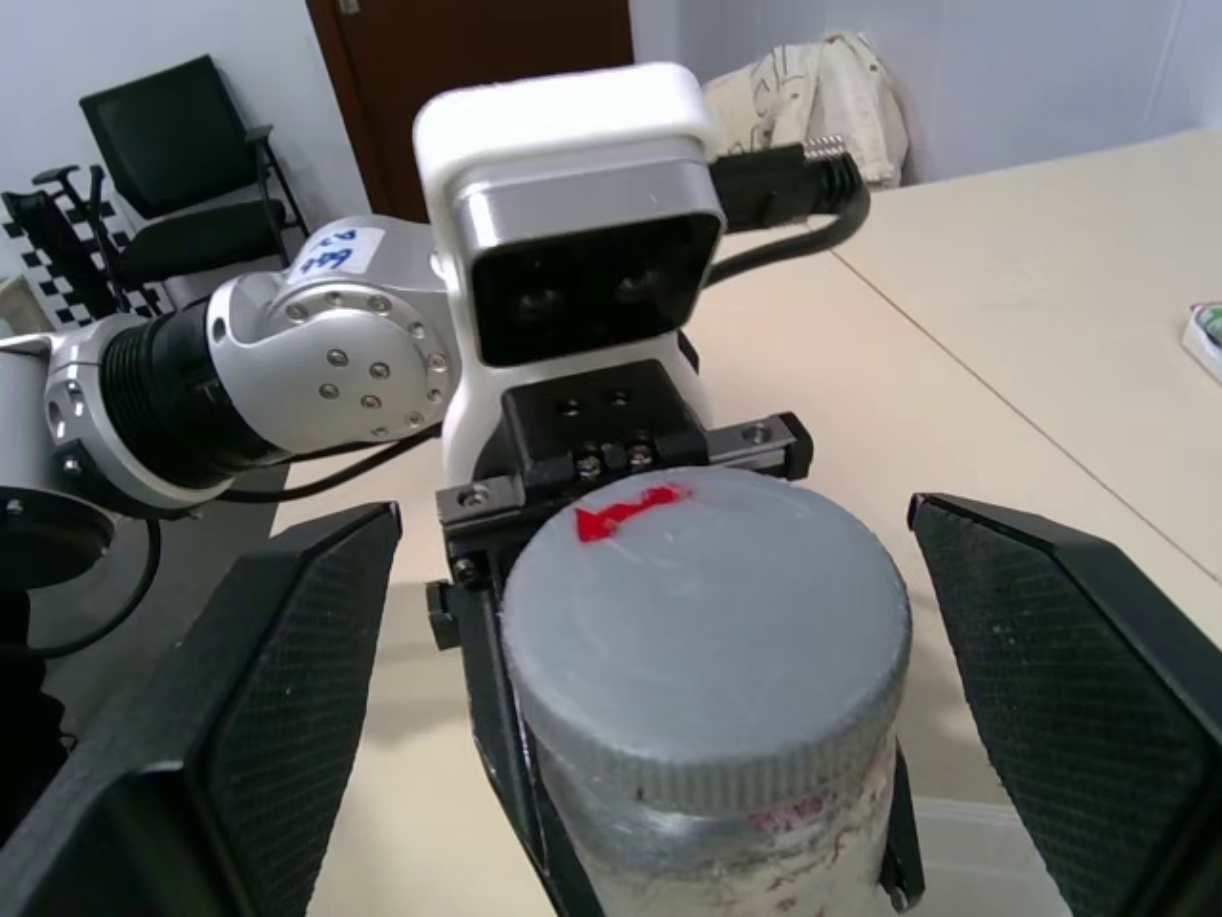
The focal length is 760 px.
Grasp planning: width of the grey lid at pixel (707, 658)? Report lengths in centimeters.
4.4 centimeters

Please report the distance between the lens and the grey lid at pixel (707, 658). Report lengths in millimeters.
75 millimeters

